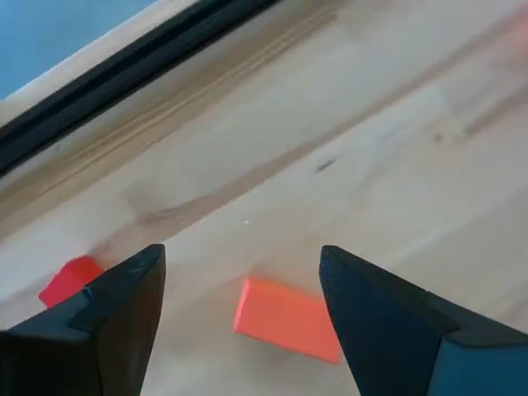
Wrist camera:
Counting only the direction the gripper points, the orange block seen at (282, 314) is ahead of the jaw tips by 0.084 m.
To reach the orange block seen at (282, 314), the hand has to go right.
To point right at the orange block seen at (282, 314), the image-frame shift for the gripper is down.
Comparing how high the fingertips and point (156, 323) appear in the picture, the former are higher.
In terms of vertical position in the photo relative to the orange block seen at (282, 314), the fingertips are further up.
